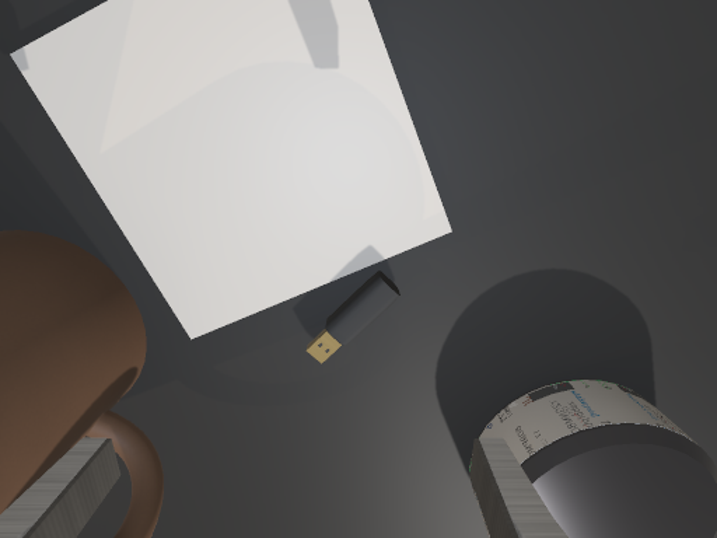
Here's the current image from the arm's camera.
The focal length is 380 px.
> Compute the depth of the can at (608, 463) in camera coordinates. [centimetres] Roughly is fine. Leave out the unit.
13
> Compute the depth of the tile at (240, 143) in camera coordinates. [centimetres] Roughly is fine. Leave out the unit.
13
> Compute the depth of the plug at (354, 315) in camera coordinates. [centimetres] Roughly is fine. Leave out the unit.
14
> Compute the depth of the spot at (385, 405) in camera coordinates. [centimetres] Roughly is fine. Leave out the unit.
16
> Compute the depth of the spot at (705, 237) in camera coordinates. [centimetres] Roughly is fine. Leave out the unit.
14
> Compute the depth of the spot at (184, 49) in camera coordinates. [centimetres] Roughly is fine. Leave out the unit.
12
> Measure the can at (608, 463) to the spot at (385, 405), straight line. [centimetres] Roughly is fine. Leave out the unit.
8
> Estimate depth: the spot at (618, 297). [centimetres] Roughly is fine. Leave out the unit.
15
